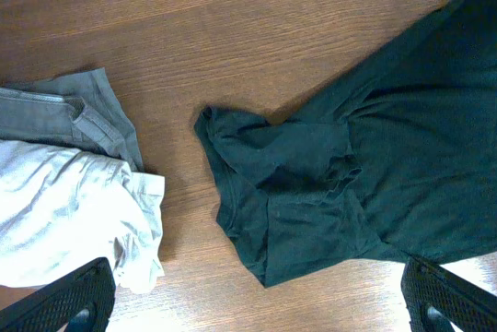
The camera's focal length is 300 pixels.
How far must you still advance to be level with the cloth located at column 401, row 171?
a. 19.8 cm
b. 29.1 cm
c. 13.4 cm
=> b
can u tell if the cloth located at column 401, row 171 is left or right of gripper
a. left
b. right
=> b
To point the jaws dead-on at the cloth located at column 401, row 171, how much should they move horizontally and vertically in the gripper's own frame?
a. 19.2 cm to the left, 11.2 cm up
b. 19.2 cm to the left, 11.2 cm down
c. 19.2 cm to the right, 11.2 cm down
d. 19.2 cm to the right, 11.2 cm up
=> c
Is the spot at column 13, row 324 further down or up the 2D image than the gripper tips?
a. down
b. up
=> a
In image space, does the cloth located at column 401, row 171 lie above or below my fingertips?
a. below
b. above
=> b
